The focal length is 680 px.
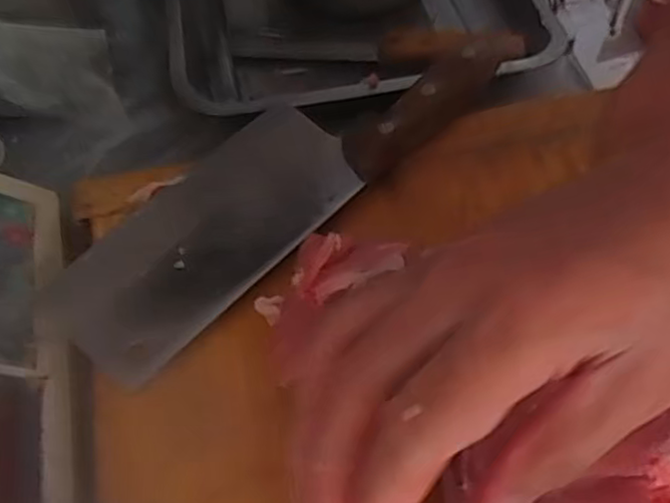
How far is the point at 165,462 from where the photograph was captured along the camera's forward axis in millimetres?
315

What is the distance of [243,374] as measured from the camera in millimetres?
342

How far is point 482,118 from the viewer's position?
1.425 feet

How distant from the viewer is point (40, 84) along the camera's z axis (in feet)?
1.350

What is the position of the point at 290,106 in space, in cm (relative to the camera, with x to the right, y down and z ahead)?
(-2.9, -9.6, 45.1)

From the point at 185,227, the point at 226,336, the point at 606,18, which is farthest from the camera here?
the point at 606,18

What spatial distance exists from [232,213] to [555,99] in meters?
0.228

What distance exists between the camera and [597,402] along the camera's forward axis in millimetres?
204

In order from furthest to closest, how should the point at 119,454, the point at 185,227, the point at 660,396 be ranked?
the point at 185,227, the point at 119,454, the point at 660,396

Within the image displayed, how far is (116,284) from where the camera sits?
36.6 centimetres

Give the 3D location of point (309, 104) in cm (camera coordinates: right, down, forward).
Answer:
(-1.7, -9.8, 45.6)

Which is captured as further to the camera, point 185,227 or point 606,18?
point 606,18

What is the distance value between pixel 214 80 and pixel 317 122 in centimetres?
10.4

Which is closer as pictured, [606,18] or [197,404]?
[197,404]

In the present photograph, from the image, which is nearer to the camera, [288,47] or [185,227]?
[185,227]

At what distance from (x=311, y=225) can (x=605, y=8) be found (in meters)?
0.975

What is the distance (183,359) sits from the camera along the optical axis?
1.123 feet

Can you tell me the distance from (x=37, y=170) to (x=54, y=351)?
15.6 cm

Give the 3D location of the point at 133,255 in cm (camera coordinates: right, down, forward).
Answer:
(-11.2, 0.2, 37.8)

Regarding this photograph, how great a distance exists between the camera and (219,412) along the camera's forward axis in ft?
1.085

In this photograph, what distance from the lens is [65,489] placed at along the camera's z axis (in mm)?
317

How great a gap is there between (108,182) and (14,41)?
95 mm

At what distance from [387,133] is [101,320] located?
19.3cm
